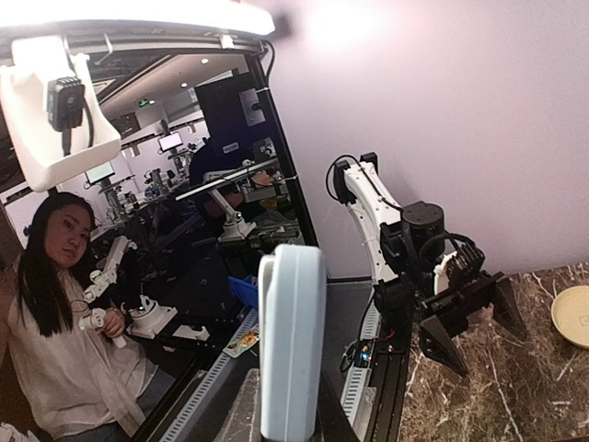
quick check: point (334, 276) or point (72, 46) closer to cam? Return JSON. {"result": "point (72, 46)"}
quick check: point (343, 73) or point (421, 261) closer to cam? Return JSON. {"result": "point (421, 261)"}
What's the range from the camera to point (382, 157)? Give it in centimeters. Return JSON. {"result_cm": 77}
please estimate depth for point (383, 91)
Give it in centimeters. Return JSON. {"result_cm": 69}
How much distance separates the camera from point (515, 197)? Give it in centimeters. Return JSON. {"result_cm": 68}
What distance is there between point (72, 46) and point (515, 197)? Give it in centimeters. Return JSON. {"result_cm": 96}
